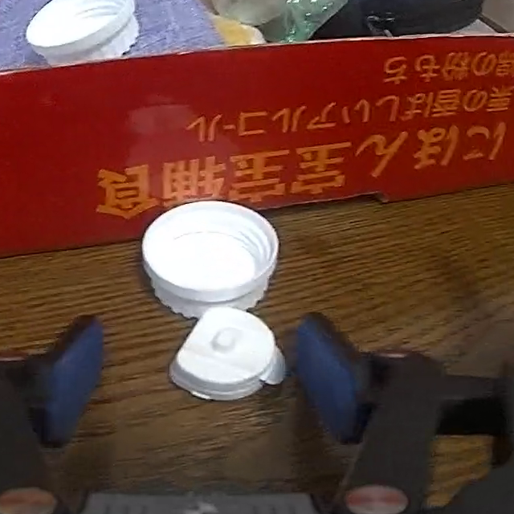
(1) In image coordinates, must the white round lid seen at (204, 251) move up or down to reach the white flip-top cap seen at (230, 352)?
Solution: Down.
(2) Is the white flip-top cap seen at (230, 352) too wide for fingers limited to a 2 in opening?
Solution: No.
(3) Hey, can you tell me if the white round lid is narrower than 0.8 in?
Solution: No.
